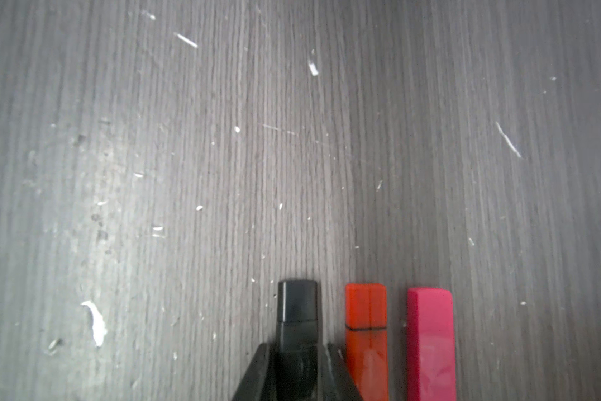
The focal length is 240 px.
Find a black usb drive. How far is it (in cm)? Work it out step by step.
Pixel: (297, 292)
Opposite edges: (276, 354), (317, 355)
Span in pixels = sqrt((317 - 276)^2 + (355 - 354)^2) = 41 px
Actual span ≈ 1.6 cm
Depth = focal length * actual span / span in pixels = 240 * 1.6 / 41 = 9.4 cm
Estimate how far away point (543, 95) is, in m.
0.146
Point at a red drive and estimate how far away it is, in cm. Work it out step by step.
Pixel: (432, 380)
Opposite edges: (407, 359), (455, 358)
Span in pixels = sqrt((455 - 407)^2 + (359 - 358)^2) = 48 px
Actual span ≈ 2.0 cm
Depth = focal length * actual span / span in pixels = 240 * 2.0 / 48 = 10.0 cm
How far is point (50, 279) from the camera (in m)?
0.087
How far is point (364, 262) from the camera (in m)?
0.111
